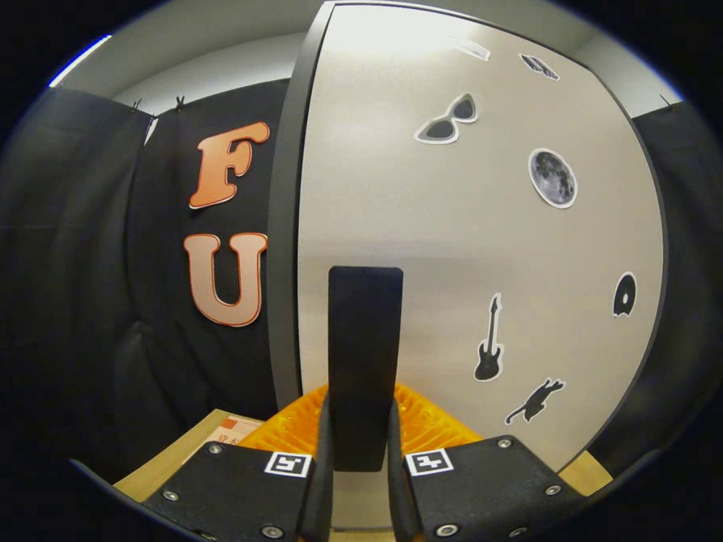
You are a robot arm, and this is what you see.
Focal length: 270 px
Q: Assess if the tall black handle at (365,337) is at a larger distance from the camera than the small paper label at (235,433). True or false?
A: false
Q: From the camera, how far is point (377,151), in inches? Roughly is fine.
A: 6 in, roughly.
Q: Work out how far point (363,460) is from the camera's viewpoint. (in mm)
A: Close to 105 mm.
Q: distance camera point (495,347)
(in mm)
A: Looks like 144 mm.
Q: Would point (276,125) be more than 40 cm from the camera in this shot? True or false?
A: true
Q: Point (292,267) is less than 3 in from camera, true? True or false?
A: false
